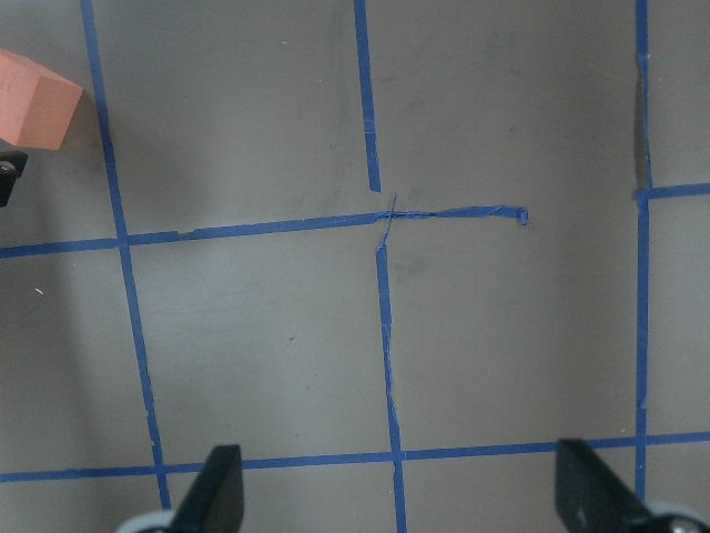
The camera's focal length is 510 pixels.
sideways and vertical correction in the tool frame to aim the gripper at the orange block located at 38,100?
left: 27.6 centimeters; up: 17.0 centimeters
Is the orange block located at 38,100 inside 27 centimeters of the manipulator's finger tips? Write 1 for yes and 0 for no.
0
